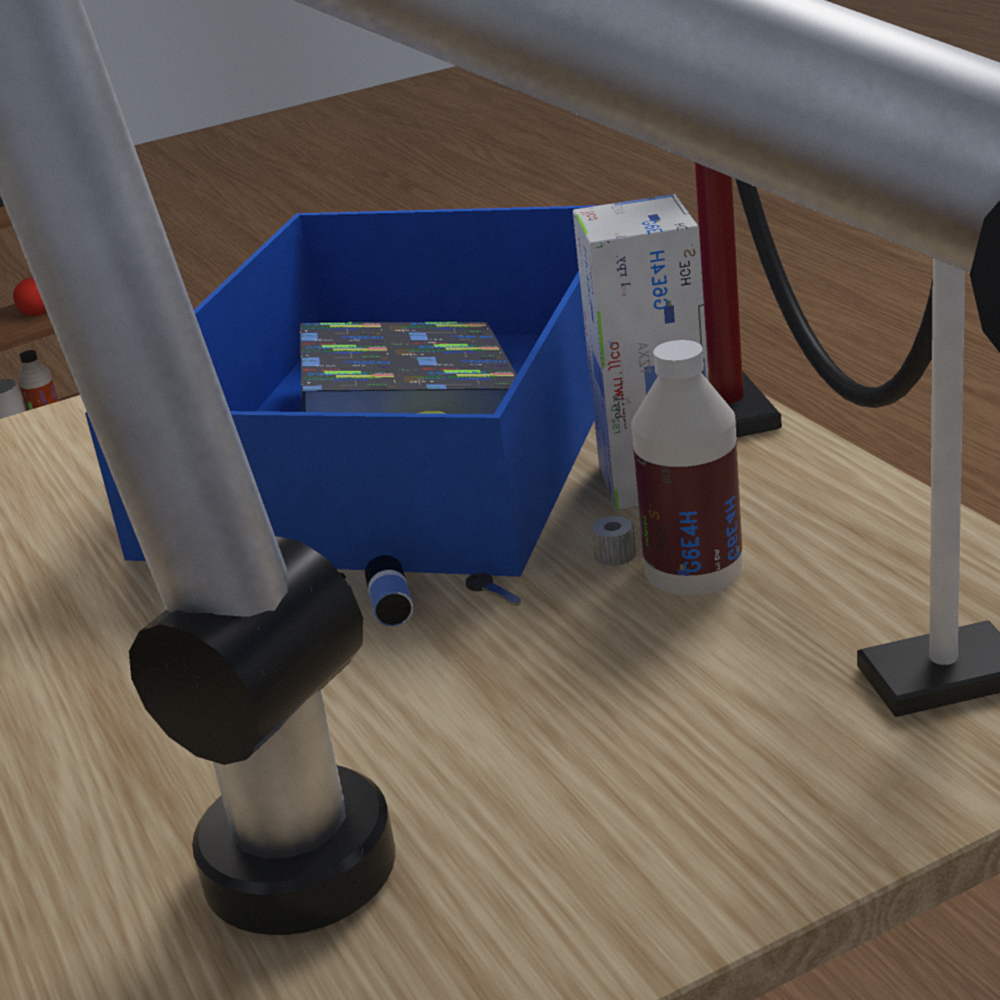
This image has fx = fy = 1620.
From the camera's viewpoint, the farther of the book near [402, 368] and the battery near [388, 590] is the book.
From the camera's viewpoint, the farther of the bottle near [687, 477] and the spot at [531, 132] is the spot at [531, 132].
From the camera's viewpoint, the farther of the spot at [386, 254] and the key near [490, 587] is the spot at [386, 254].
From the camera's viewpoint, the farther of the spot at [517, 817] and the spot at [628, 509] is the spot at [628, 509].
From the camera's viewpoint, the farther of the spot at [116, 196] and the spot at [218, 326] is the spot at [218, 326].
